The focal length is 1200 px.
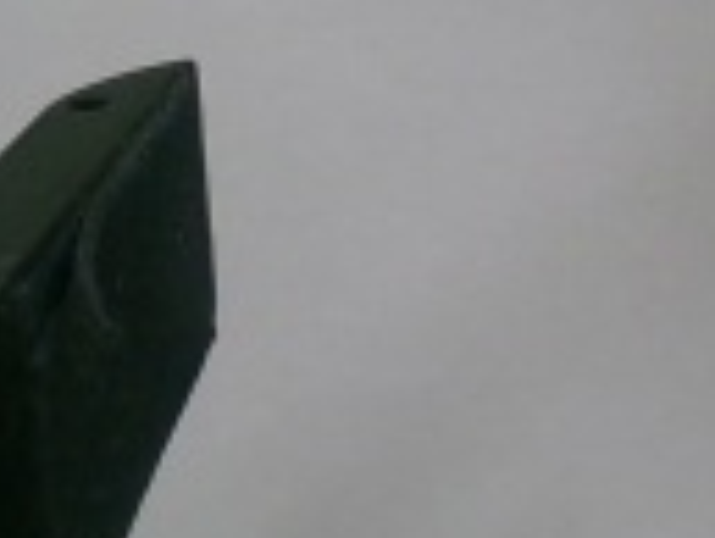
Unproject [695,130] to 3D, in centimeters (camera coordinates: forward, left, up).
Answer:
(25.8, -7.5, 3.0)

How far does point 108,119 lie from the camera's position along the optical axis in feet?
0.302

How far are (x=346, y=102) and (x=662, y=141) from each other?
69mm

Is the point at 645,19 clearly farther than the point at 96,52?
Yes

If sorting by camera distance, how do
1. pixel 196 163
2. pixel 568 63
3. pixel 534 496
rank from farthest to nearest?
pixel 568 63 > pixel 534 496 > pixel 196 163

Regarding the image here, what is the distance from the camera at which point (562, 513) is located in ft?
0.629

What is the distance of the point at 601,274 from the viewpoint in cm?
22.6

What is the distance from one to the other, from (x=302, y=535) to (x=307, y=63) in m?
0.108

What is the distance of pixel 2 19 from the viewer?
0.248 meters

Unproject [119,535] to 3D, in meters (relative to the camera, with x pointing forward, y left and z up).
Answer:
(0.087, 0.016, -0.018)

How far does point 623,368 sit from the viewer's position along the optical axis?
21.2 centimetres

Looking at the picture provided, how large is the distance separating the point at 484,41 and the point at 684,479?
0.113 meters

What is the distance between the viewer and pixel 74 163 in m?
0.085

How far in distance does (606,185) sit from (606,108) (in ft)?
0.081

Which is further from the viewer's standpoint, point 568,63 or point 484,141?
point 568,63

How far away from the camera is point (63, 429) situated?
0.250 feet

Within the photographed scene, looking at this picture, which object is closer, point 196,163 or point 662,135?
point 196,163

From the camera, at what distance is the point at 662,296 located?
224 millimetres

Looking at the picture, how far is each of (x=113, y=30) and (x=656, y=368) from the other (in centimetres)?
12.9

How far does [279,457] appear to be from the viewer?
0.192 meters

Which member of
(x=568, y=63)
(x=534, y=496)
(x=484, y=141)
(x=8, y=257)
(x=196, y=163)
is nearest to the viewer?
(x=8, y=257)

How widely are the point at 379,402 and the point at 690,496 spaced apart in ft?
0.174

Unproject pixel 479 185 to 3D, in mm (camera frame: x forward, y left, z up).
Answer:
(237, -24, 17)
